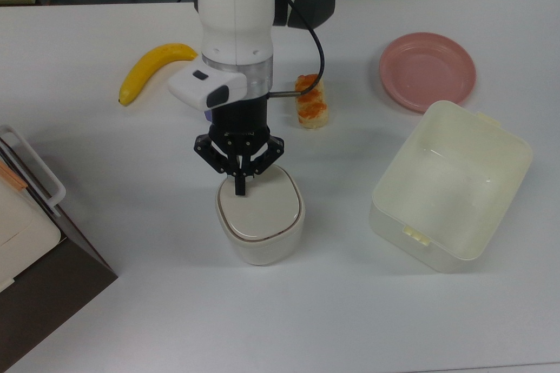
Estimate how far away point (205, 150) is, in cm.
67.7
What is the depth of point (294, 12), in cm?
61.8
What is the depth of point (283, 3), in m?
0.608
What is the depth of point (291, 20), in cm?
63.3
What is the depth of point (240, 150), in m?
0.681
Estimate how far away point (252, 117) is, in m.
0.624
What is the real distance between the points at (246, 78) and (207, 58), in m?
0.054
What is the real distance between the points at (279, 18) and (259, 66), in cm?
9.3
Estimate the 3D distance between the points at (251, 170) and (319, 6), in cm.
24.8
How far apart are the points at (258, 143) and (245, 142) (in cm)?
2.0
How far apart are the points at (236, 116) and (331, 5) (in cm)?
19.1
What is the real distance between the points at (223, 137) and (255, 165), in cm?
6.8
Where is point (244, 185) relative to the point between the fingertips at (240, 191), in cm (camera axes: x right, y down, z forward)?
0.9, -0.9, -1.7
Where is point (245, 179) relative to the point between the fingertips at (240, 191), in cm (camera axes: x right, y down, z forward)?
1.0, -1.8, -2.3
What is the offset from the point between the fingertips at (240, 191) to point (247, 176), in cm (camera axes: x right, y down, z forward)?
1.5, -2.2, -3.3
